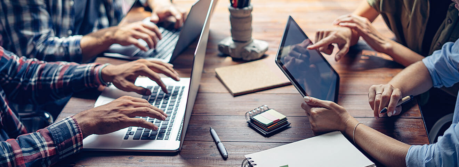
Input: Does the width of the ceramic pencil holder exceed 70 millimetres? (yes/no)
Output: Yes
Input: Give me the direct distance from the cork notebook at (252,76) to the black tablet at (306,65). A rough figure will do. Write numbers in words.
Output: One hundred seventy-seven millimetres
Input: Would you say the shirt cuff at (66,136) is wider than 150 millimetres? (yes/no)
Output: No
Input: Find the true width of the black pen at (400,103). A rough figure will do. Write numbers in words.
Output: Eleven millimetres
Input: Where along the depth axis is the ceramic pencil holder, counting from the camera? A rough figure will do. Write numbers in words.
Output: One thousand three hundred thirteen millimetres
